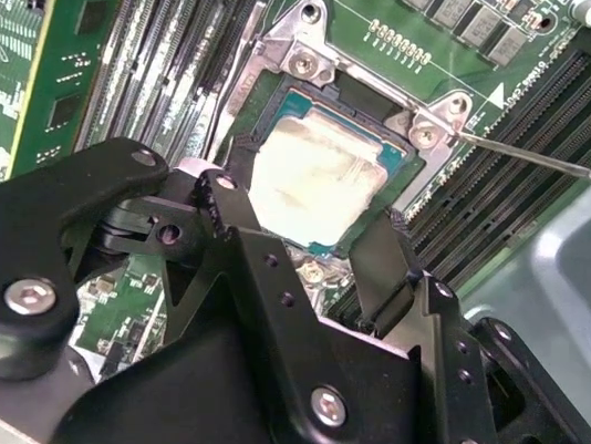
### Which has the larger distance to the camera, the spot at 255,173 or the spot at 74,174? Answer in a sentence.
My answer is the spot at 255,173.

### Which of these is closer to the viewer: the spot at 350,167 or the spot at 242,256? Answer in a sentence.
Pretty sure it's the spot at 242,256.

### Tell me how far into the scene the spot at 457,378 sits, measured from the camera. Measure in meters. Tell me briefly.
0.08 metres, roughly.

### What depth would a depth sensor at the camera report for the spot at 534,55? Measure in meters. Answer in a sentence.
The camera is 0.13 metres from the spot at 534,55.

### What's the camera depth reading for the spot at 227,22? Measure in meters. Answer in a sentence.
The spot at 227,22 sits about 0.13 metres away.

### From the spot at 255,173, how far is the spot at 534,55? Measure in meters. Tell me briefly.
Approximately 0.09 metres.

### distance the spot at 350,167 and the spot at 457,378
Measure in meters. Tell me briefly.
About 0.08 metres.

